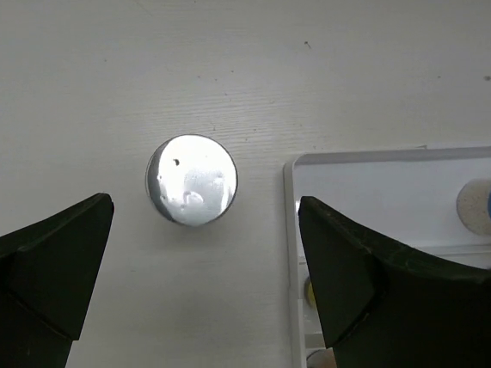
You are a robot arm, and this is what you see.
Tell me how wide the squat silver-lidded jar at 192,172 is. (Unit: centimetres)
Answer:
5.5 cm
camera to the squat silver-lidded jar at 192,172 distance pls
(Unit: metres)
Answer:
0.206 m
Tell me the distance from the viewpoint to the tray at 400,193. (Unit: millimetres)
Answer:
353 mm
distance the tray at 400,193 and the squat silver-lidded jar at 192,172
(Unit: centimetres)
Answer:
25.7 cm
